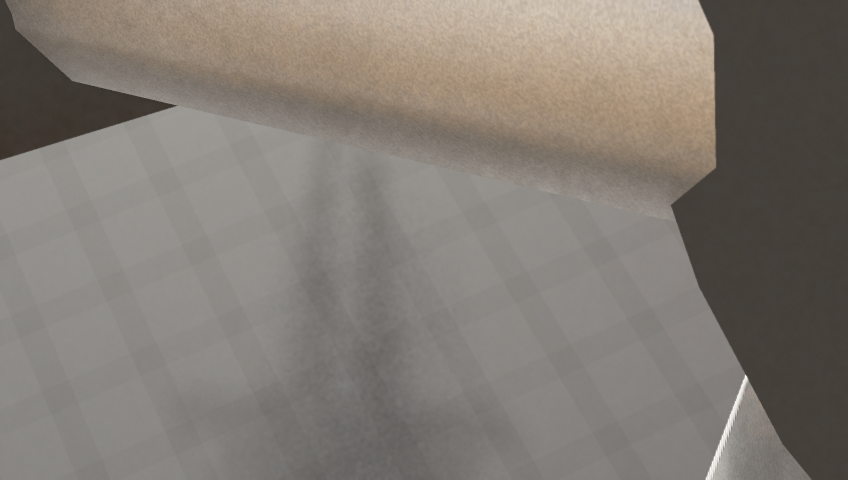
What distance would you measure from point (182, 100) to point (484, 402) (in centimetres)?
32.0

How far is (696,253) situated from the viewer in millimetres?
197

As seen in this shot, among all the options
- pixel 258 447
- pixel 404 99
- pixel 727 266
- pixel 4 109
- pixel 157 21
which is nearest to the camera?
pixel 727 266

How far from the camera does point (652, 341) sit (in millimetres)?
597

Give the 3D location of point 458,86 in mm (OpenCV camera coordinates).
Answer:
(5, -20, 209)

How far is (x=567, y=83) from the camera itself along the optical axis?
0.193 m

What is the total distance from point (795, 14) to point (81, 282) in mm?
488

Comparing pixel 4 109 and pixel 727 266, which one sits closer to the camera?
pixel 727 266

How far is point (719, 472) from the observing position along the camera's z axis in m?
0.281

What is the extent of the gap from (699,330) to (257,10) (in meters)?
0.393

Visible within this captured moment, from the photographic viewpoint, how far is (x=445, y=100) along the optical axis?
0.213 meters

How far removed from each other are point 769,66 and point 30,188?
0.507m

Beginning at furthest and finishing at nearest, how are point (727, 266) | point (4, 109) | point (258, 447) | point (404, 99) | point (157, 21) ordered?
point (258, 447) → point (4, 109) → point (157, 21) → point (404, 99) → point (727, 266)

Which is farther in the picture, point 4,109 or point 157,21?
point 4,109

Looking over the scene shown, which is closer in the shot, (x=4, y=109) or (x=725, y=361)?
(x=4, y=109)

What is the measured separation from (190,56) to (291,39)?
31mm

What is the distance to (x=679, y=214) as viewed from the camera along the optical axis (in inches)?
7.83

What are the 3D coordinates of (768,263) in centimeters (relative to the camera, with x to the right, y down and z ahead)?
(3.8, 0.3, 17.7)

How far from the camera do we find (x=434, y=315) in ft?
1.974

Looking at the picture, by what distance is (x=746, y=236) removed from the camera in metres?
0.180

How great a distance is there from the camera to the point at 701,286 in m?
0.199

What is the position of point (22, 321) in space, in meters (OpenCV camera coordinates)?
(-0.152, 0.031, 0.600)

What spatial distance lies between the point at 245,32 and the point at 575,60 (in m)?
0.069
